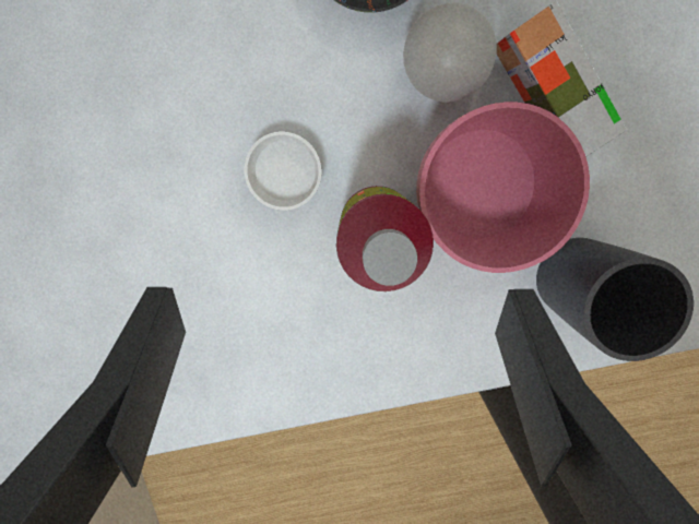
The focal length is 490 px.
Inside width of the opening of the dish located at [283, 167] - 5.7 centimeters
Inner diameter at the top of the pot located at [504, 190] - 11.2 centimeters
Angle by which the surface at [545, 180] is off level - 72 deg
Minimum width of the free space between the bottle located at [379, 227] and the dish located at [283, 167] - 2.6 centimeters
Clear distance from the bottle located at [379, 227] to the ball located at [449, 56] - 7.3 centimeters
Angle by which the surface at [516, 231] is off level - 71 deg
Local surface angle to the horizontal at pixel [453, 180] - 0 deg
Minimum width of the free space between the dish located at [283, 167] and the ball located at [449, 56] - 8.9 centimeters
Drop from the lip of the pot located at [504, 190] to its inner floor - 6.6 centimeters
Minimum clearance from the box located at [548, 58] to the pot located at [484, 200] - 0.5 centimeters
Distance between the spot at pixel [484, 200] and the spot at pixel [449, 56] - 12.8 centimeters
